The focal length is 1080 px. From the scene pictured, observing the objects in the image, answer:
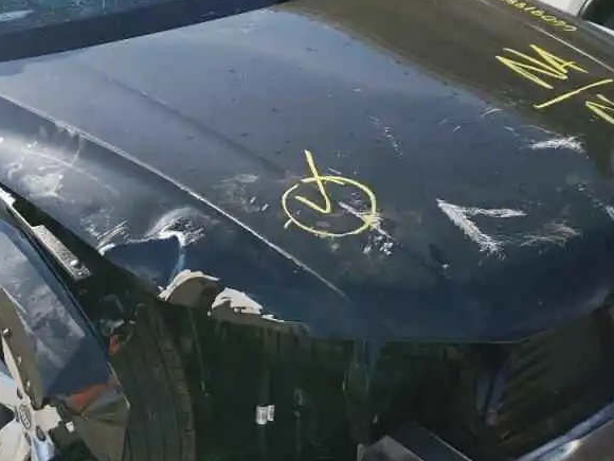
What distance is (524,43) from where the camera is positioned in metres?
2.97

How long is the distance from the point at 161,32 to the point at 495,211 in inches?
41.5

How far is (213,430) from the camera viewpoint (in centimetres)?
232

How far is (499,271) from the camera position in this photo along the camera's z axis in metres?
2.09

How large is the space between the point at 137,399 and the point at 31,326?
0.86ft

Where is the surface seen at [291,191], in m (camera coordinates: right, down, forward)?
(-0.03, -0.08, 2.19)

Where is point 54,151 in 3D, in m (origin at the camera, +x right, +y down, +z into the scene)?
(-0.55, -0.17, 2.31)

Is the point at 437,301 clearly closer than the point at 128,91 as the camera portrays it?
Yes

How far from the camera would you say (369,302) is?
2.00 m

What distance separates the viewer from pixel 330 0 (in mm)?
3111

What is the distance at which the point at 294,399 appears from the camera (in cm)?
225

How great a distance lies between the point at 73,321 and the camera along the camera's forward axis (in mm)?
2150

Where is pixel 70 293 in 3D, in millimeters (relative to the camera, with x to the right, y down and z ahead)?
(-483, 128, 2187)

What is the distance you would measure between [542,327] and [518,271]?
12 centimetres

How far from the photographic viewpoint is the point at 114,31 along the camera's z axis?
2.76 metres

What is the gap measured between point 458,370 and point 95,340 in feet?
2.33

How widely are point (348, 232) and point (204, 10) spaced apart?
1.07m

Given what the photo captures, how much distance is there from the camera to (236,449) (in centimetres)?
232

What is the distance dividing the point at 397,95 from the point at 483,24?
2.06 feet

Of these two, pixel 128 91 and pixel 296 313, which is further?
pixel 128 91

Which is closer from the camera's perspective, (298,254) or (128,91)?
(298,254)
